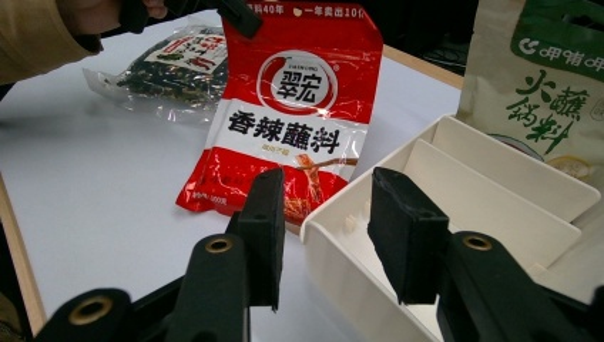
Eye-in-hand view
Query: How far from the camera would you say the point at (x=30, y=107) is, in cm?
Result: The point at (x=30, y=107) sits about 39.4 cm away.
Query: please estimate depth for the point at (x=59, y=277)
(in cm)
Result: 24.1 cm.
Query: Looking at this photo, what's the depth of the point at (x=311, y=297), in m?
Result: Roughly 0.231 m from the viewpoint.
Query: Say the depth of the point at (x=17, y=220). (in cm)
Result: I'd say 27.8 cm.
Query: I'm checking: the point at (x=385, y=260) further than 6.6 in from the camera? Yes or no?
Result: no
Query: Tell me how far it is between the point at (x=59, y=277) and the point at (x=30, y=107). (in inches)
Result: approx 10.8 in
